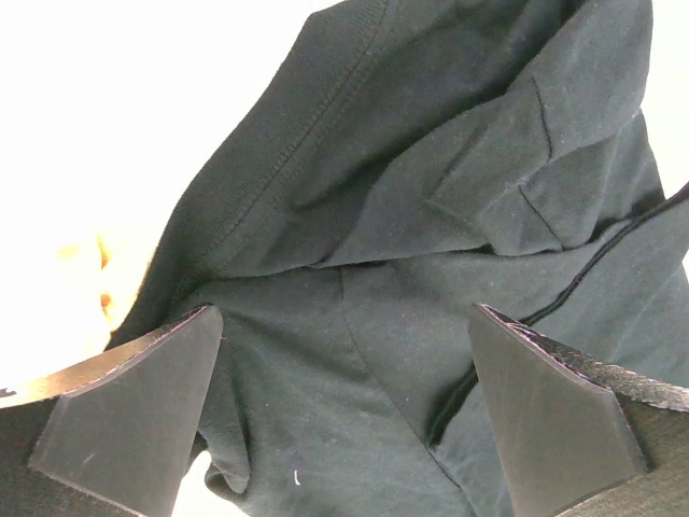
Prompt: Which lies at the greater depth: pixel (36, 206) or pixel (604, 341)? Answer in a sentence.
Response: I think pixel (604, 341).

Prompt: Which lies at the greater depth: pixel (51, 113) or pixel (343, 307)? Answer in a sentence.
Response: I think pixel (343, 307).

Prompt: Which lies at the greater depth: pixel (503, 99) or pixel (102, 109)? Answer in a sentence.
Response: I think pixel (503, 99).

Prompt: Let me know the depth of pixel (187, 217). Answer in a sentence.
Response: It's 15.8 centimeters away.

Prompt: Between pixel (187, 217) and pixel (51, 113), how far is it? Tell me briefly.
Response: Roughly 5.3 centimeters in a straight line.

